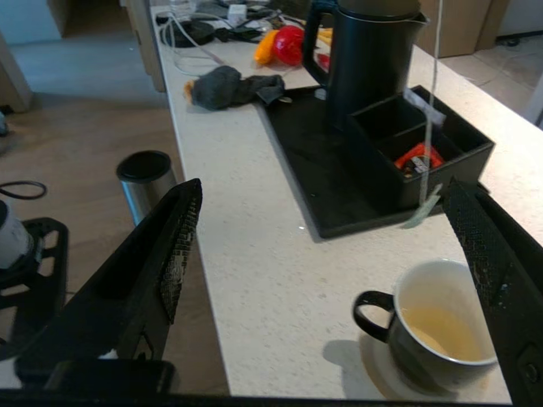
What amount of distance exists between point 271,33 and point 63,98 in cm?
224.1

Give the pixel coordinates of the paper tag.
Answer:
(421, 212)

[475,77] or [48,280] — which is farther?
[475,77]

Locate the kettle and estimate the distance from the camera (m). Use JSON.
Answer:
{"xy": [369, 56], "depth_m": 0.511}

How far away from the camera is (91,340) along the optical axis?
67mm

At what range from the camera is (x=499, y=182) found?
1.634ft

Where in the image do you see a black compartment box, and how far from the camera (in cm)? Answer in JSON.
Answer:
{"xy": [420, 153], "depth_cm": 47.4}

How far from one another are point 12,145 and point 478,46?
10.076 feet

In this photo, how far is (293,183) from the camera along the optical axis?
0.53m

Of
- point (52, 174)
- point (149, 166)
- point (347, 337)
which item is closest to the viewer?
point (347, 337)

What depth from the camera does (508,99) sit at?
2.02 m

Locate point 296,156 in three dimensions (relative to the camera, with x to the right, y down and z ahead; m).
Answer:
(0.039, -0.074, 0.569)

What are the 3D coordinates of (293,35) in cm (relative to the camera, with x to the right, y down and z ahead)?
(4.7, -35.3, 76.2)

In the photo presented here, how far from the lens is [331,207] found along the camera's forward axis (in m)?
0.48

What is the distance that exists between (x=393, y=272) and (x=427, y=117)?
0.22 metres

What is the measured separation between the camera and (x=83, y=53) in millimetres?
3076

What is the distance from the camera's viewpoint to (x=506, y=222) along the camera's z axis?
0.312 ft

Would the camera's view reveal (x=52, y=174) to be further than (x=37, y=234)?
Yes

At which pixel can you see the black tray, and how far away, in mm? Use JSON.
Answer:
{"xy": [301, 147], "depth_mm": 586}

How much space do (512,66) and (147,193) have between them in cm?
242.4

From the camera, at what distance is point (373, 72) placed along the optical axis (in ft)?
1.73
